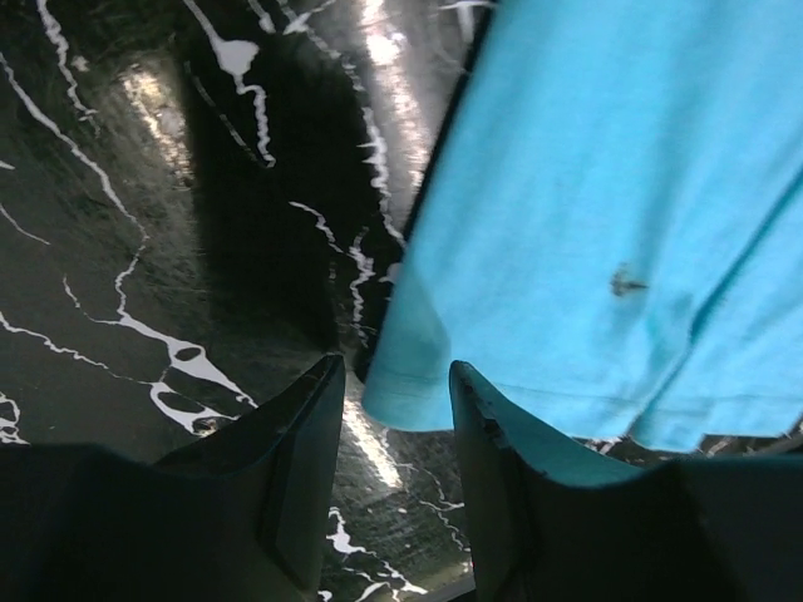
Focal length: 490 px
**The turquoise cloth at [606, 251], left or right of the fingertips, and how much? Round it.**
Measured sideways from the fingers, the position of the turquoise cloth at [606, 251] is 7 cm to the right.

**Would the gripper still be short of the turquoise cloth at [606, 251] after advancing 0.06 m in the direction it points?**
no

